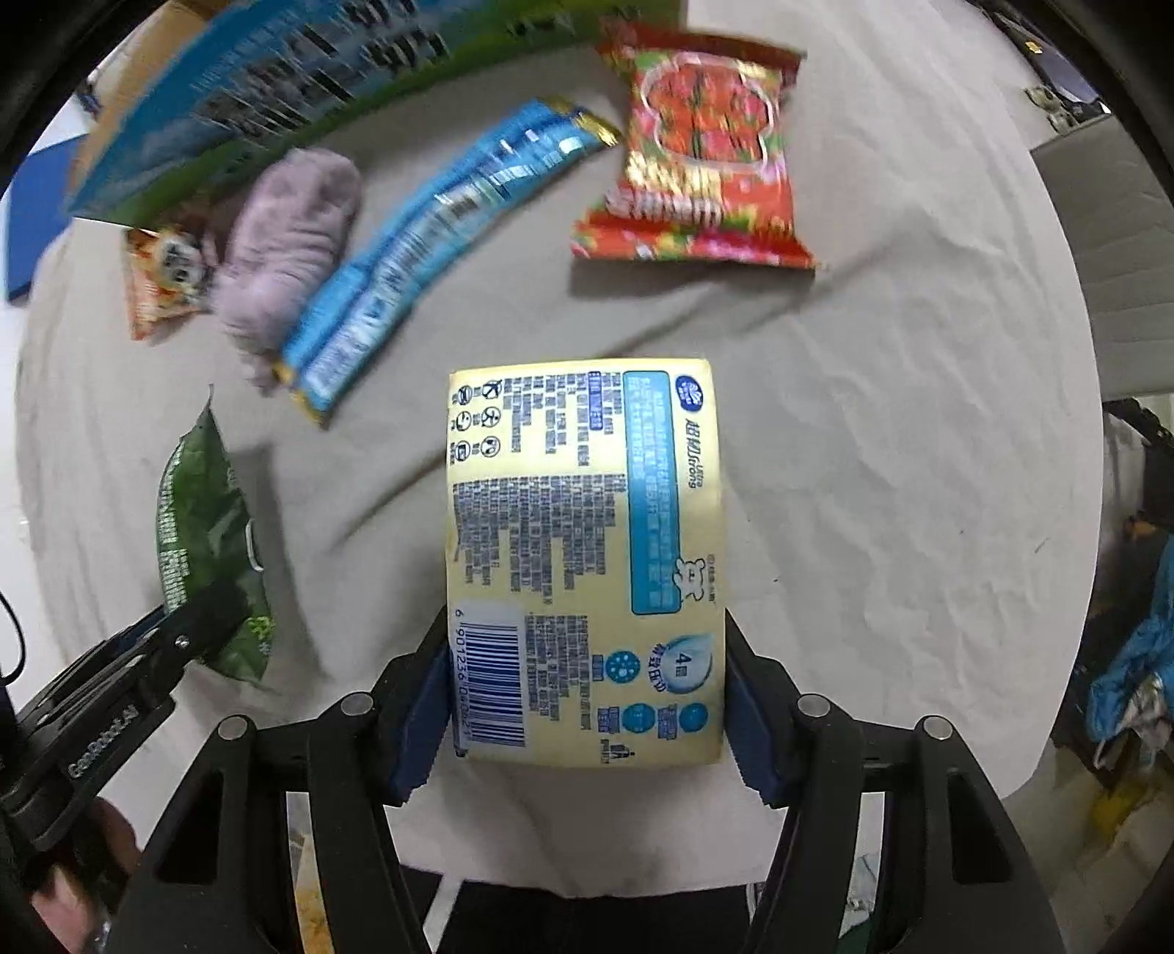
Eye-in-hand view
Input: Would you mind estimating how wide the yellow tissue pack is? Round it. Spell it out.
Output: five centimetres
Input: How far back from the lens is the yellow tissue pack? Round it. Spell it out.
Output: eight centimetres
